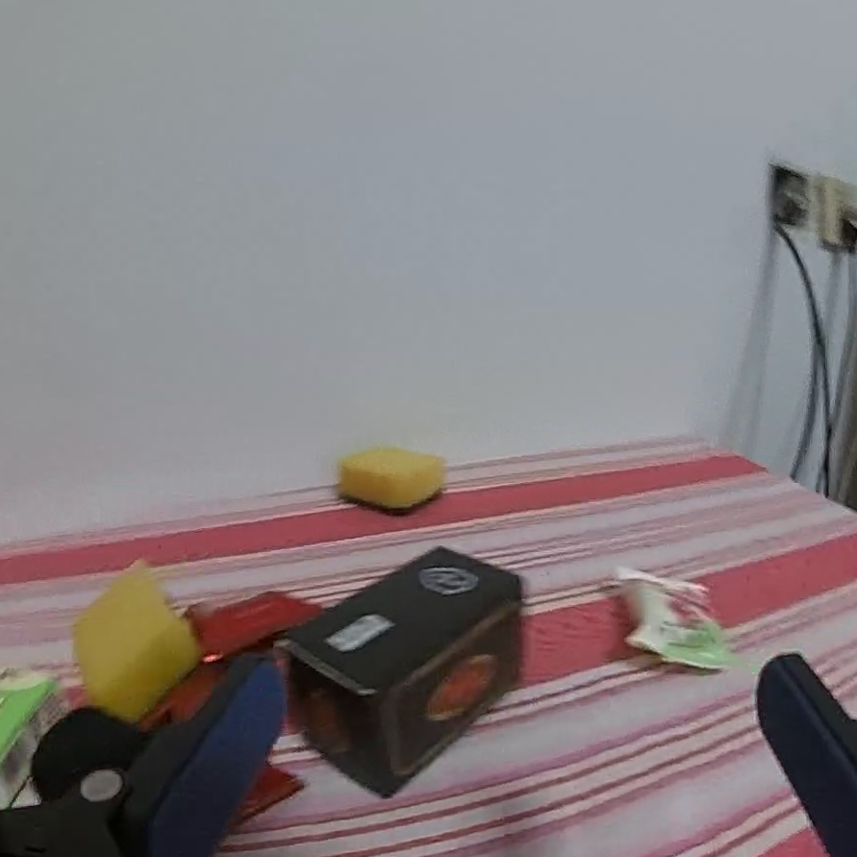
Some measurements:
width of the black box in scene: 6.5 cm
true distance the sponge located at (137, 645) to the black box located at (398, 667): 11.9 cm
range to the sponge located at (137, 645): 19.9 cm
